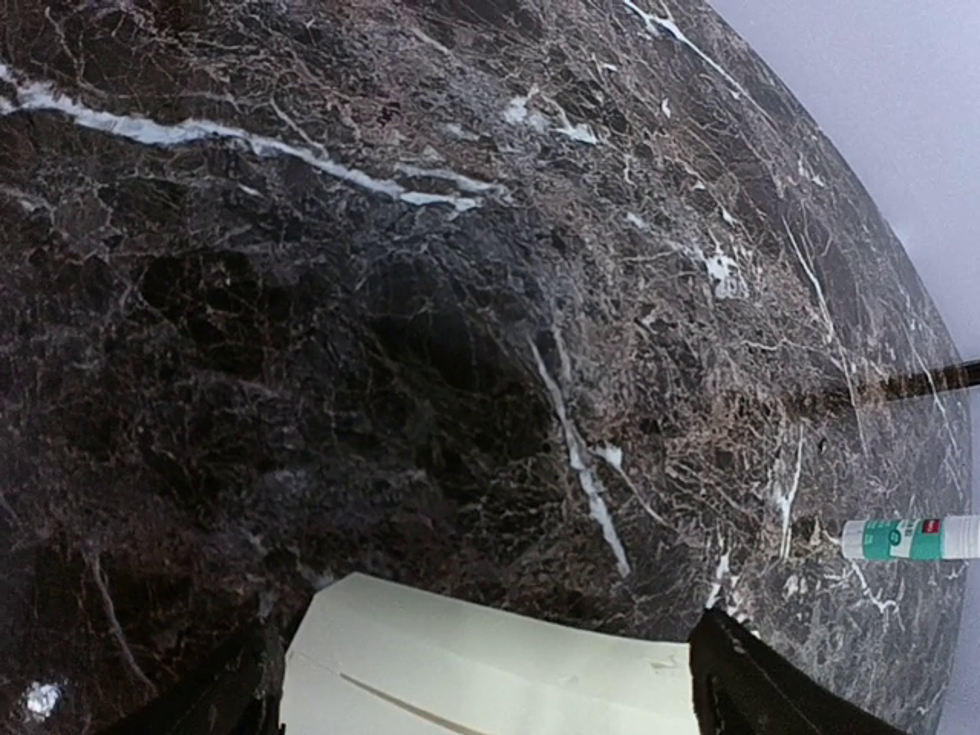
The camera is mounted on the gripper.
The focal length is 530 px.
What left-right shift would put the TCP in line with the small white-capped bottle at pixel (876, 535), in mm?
Right 224 mm.
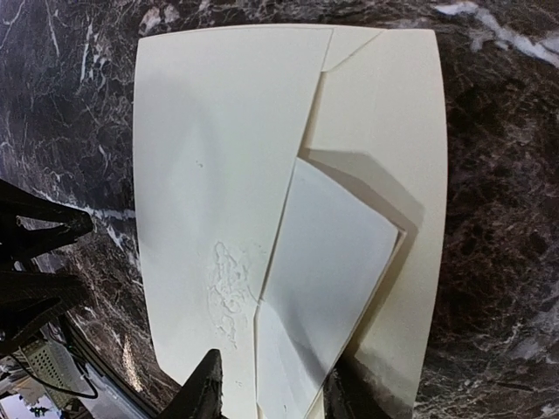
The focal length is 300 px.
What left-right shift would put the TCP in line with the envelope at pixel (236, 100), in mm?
Left 13 mm.
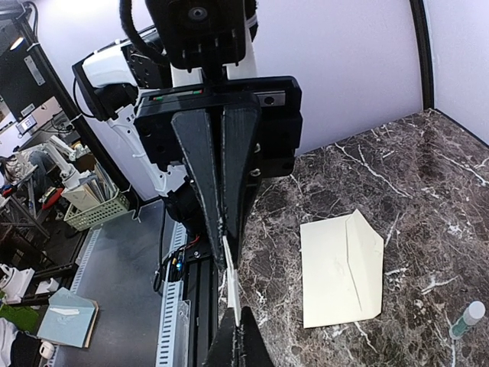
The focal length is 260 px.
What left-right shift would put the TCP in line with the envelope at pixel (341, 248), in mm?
Right 187 mm.
